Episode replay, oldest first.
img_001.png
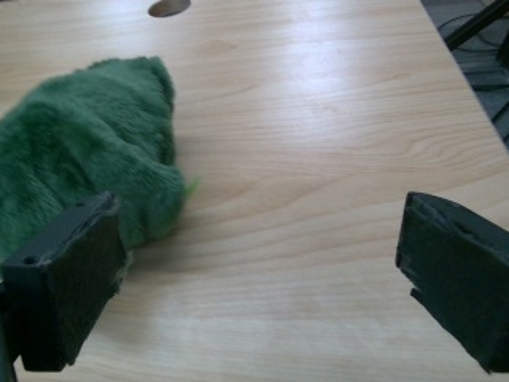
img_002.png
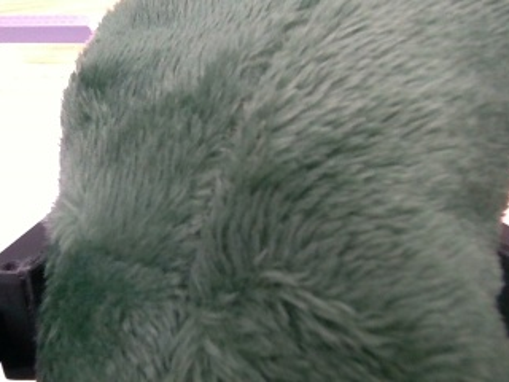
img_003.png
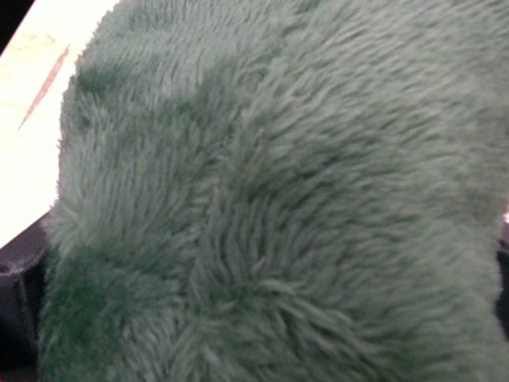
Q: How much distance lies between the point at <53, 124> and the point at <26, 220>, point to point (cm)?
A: Approx. 8.3 centimetres
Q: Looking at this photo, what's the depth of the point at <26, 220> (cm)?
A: Approx. 25.0 centimetres
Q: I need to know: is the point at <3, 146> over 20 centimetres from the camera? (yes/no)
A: Yes
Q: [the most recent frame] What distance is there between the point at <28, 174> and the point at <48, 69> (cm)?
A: Approx. 10.4 centimetres
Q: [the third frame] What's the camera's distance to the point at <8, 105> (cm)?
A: Approx. 29.5 centimetres
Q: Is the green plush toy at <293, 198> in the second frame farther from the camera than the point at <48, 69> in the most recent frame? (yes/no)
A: No
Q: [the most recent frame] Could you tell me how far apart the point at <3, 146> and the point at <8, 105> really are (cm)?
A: Approx. 4.3 centimetres
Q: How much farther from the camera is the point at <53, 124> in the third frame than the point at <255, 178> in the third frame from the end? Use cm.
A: 6.3 centimetres
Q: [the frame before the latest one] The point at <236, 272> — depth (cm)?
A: Approx. 5.3 centimetres
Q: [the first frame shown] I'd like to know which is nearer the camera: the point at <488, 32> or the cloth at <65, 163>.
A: The cloth at <65, 163>
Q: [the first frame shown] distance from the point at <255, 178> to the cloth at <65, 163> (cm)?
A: Approx. 10.8 centimetres
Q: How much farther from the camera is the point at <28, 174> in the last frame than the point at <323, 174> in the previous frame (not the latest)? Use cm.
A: 21.3 centimetres
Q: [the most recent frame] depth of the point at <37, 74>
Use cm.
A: Approx. 30.1 centimetres
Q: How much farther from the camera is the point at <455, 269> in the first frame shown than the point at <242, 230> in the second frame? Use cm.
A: 2.4 centimetres
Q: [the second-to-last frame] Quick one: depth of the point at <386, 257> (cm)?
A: Approx. 5.0 centimetres
